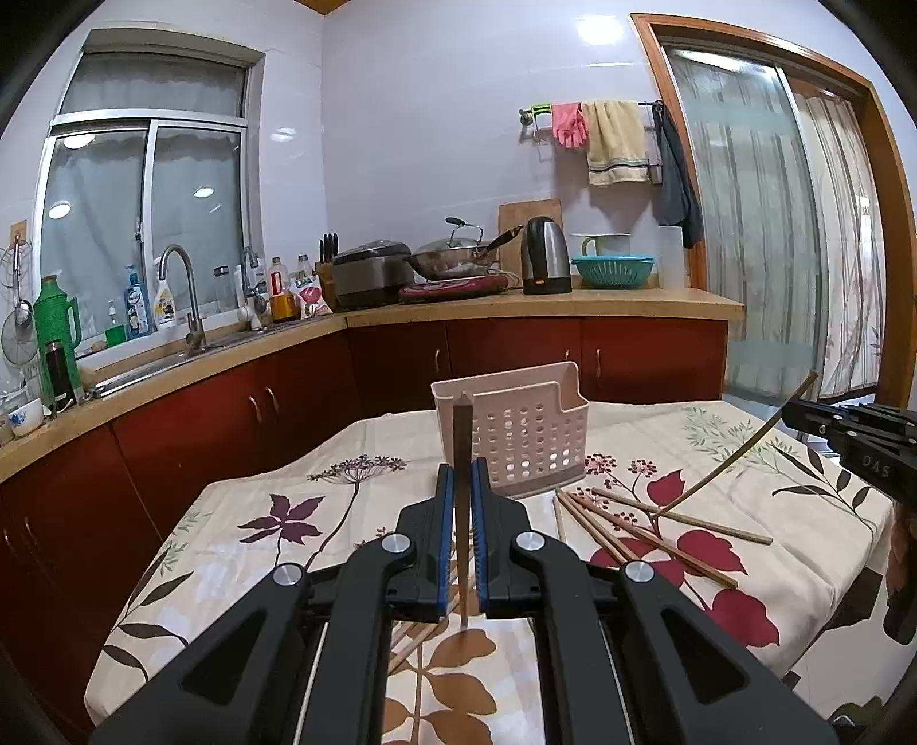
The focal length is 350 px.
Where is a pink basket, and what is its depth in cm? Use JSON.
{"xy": [530, 412], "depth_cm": 38.7}
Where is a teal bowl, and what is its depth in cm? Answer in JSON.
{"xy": [609, 273], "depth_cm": 98.1}
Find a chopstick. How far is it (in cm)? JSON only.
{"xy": [596, 490], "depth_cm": 40.4}
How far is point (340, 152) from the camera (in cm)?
148.6
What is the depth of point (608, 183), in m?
1.025
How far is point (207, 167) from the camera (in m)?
1.099
